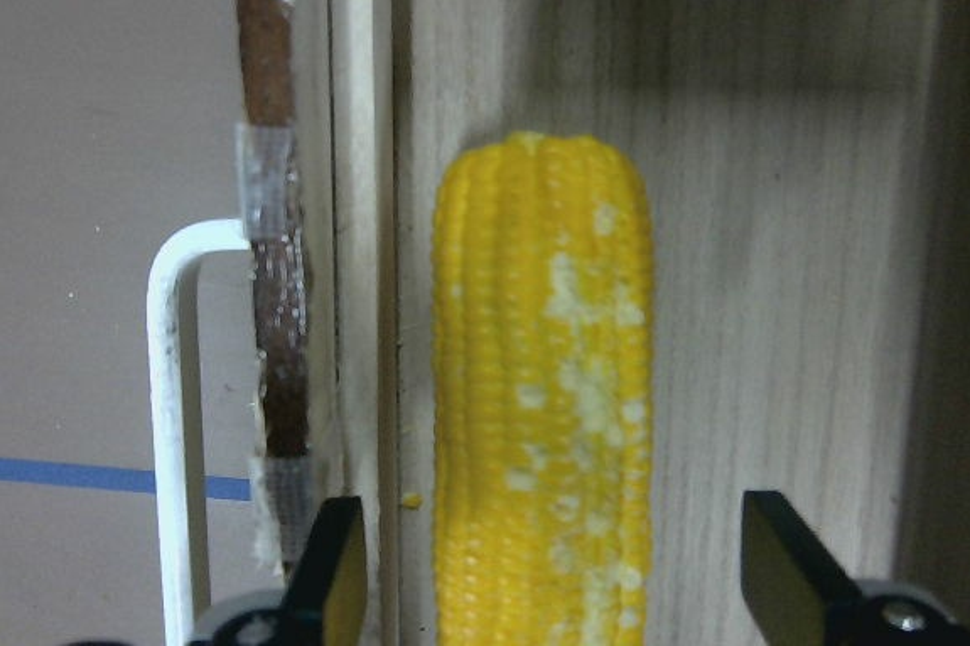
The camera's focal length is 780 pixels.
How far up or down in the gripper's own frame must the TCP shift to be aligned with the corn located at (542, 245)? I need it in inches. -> up: 2.2
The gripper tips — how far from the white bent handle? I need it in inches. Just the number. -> 3.9
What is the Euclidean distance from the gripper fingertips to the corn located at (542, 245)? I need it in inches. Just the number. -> 2.3
